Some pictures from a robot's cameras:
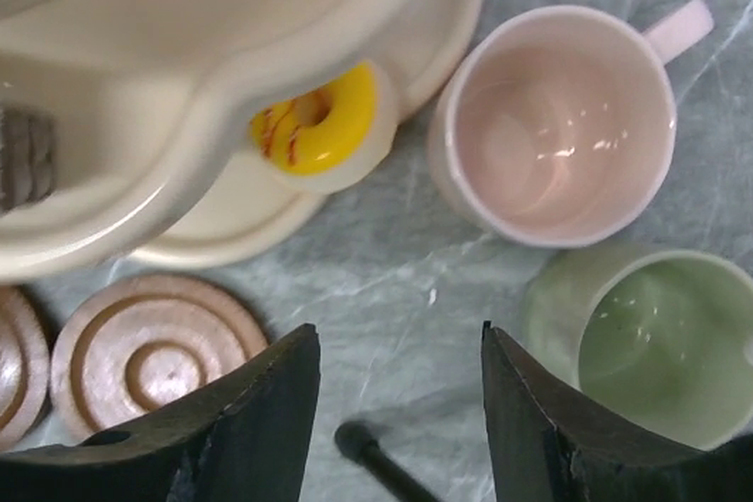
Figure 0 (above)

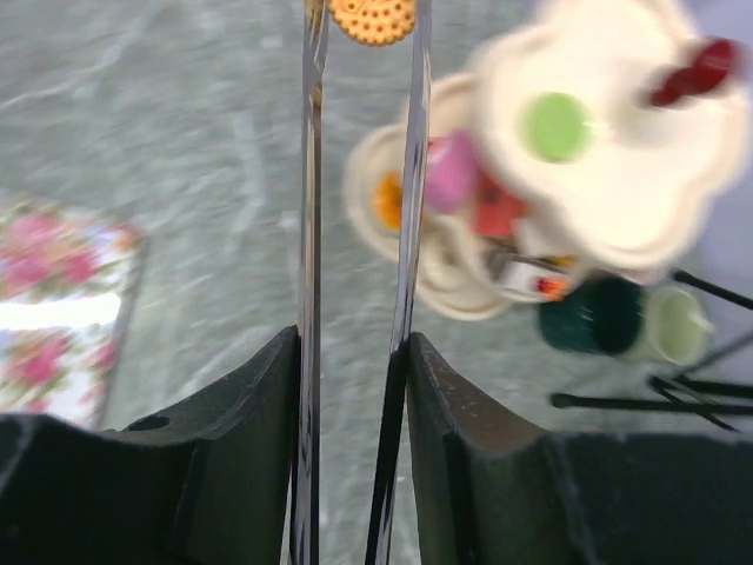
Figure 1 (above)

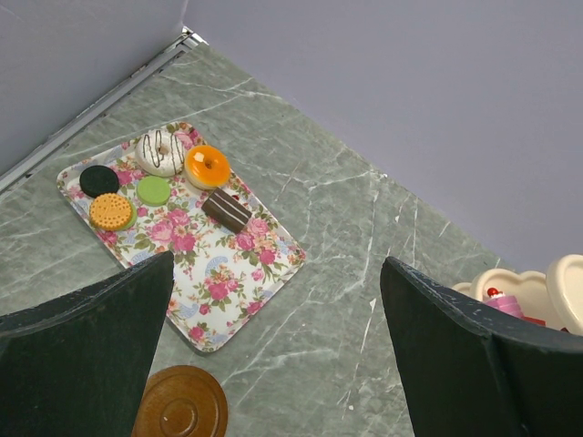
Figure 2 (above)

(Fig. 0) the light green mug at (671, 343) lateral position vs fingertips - 139 mm to the right
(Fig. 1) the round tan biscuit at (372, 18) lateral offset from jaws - 4 mm to the right
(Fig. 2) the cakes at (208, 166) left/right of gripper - left
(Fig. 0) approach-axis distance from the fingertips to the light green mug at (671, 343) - 79 mm
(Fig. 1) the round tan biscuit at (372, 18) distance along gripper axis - 89 mm
